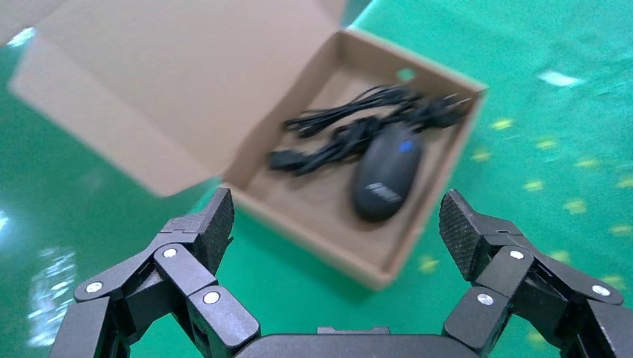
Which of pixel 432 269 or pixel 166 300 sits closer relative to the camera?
pixel 166 300

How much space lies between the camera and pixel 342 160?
356mm

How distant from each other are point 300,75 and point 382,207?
6.37 inches

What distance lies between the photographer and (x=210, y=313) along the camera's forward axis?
80 millimetres

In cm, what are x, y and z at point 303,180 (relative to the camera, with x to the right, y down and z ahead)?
(-1.5, -0.2, 35.1)

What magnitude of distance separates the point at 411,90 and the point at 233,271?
0.28 m

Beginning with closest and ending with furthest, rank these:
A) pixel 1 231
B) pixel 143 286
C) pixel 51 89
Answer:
1. pixel 143 286
2. pixel 51 89
3. pixel 1 231

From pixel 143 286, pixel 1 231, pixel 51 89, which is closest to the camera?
pixel 143 286

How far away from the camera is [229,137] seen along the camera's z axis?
0.30 meters

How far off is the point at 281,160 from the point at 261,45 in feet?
0.38

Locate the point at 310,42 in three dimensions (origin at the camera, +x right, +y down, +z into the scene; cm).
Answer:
(-0.8, -14.9, 34.3)

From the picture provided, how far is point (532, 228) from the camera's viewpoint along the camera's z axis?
1.046ft

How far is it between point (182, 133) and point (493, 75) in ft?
1.20

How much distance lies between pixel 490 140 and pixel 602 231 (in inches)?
5.36

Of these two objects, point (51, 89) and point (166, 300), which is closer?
point (166, 300)

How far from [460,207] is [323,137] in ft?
0.80

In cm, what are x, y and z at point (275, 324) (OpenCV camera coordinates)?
(-3.8, 12.8, 29.4)

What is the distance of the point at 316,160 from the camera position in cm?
33.6

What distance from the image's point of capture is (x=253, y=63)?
12.31 inches

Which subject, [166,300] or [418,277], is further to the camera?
[418,277]

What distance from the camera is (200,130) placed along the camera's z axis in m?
0.29

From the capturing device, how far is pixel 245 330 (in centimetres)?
7.6

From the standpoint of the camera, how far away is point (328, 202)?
1.112ft
